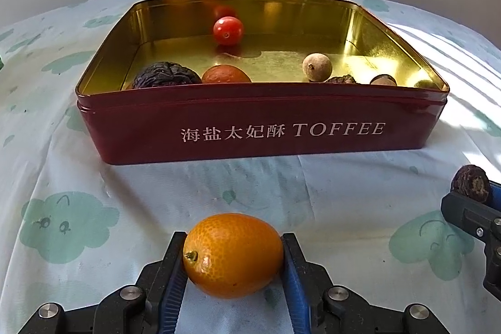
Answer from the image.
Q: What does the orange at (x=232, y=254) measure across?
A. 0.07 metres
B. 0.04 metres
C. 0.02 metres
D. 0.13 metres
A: B
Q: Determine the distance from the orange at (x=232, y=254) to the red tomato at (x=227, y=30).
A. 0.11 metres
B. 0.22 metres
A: B
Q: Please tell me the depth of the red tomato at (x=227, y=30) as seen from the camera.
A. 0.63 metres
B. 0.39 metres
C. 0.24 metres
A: C
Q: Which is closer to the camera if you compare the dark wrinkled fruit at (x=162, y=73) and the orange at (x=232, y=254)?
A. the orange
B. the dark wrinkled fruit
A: A
